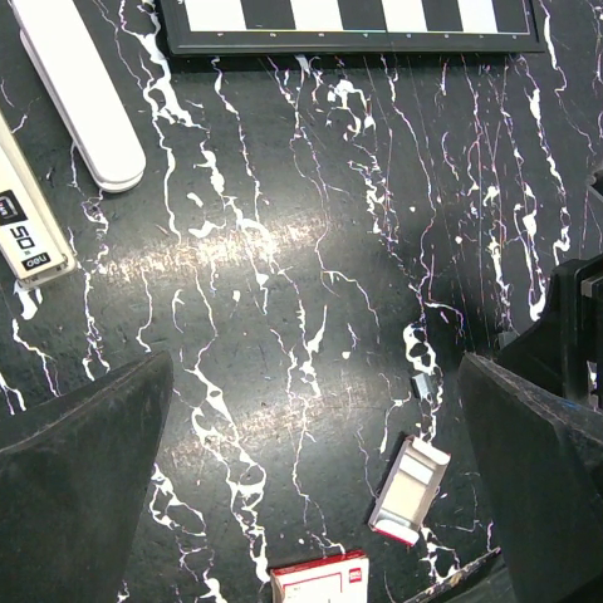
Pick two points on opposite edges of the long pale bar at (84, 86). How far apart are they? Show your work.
Physical size ≈ 3.4 cm
Opposite edges: (53, 102), (108, 75)
Size in the image = √((108 - 53)² + (102 - 75)²) = 61 px
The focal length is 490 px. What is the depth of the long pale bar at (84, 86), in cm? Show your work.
Distance from the camera = focal length × physical size / size in the image = 490 × 3.4 / 61 = 27.3 cm
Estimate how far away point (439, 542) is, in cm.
38.5
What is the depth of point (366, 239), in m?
0.37
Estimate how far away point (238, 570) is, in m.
0.32
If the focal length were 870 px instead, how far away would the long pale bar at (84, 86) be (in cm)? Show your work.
Distance from the camera = focal length × physical size / size in the image = 870 × 3.4 / 61 = 48.5 cm
